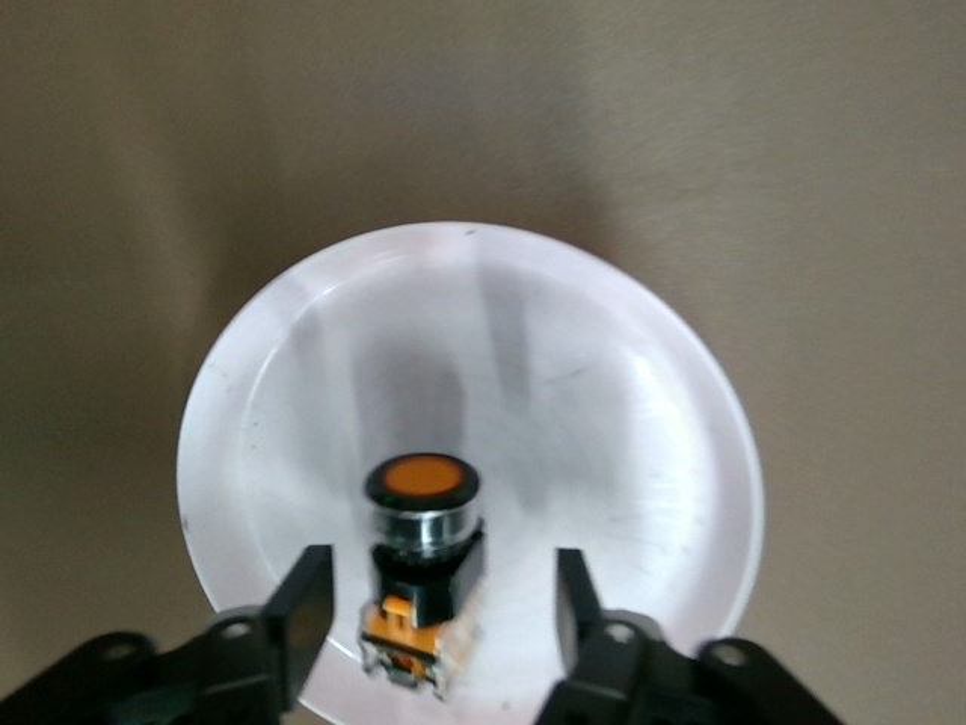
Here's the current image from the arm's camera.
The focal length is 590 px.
L/R of the plate near <491, 346> w.r.t. gripper: Right
wrist cam up-down from the gripper axis to the plate near <491, 346>: Up: 63 mm
camera range to the plate near <491, 346>: 188 mm
